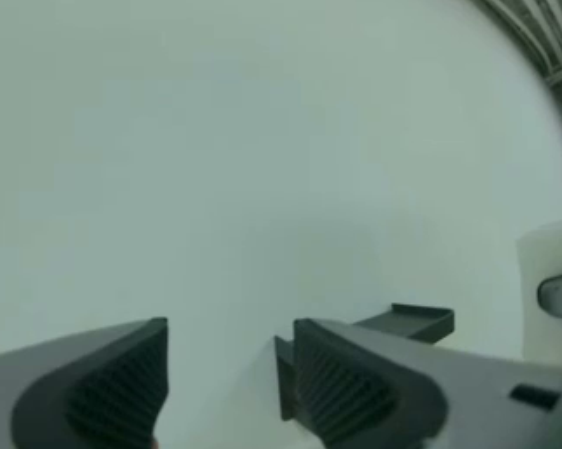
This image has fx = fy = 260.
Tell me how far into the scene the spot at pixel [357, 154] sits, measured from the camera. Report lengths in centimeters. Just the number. 34.7
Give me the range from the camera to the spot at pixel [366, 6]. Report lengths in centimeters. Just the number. 46.6
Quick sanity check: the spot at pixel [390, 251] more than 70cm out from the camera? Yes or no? no
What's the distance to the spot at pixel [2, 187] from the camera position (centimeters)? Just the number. 16.1
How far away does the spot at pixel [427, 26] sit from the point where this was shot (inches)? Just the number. 23.3
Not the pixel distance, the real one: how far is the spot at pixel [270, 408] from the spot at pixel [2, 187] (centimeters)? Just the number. 34.3
